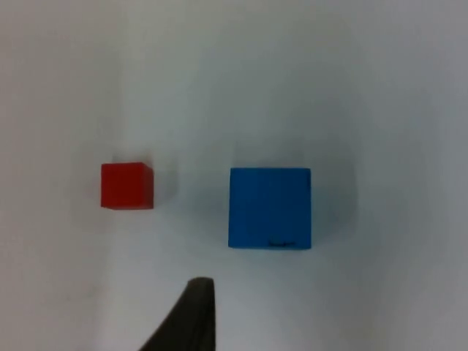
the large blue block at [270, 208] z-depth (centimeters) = 27
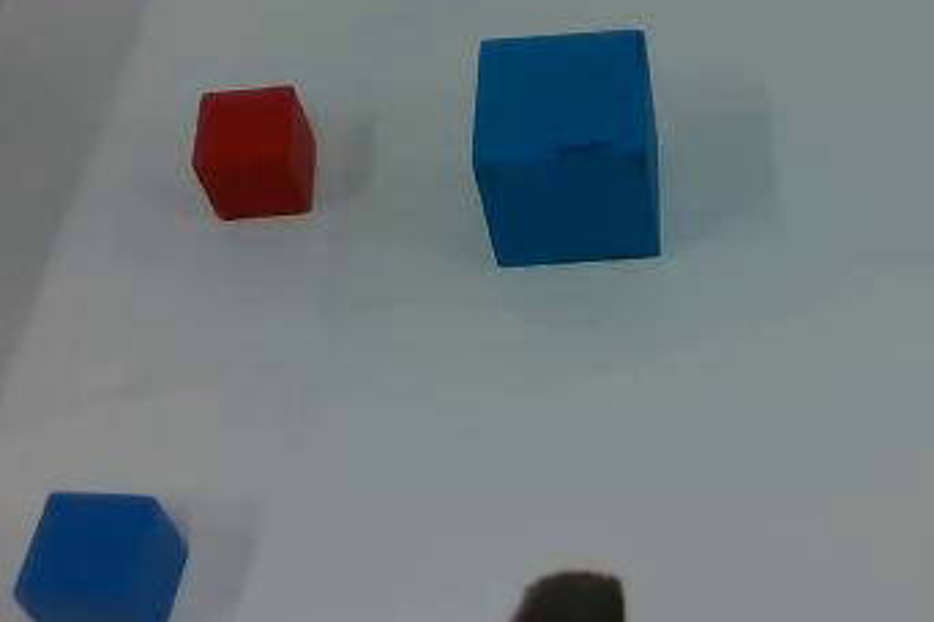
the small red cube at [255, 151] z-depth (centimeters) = 50
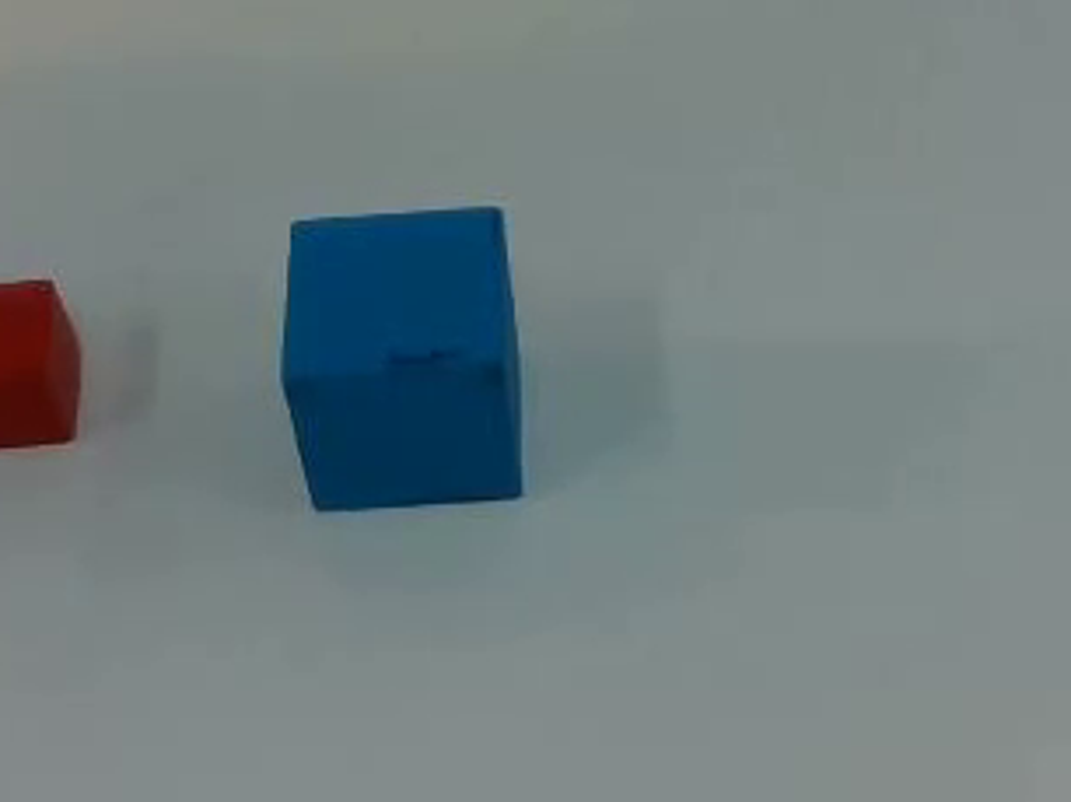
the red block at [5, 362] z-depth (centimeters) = 50
